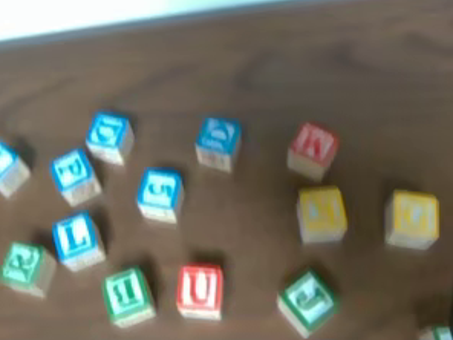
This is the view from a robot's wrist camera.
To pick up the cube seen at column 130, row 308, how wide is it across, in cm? 3.2 cm.
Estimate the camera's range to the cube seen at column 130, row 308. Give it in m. 0.353 m.
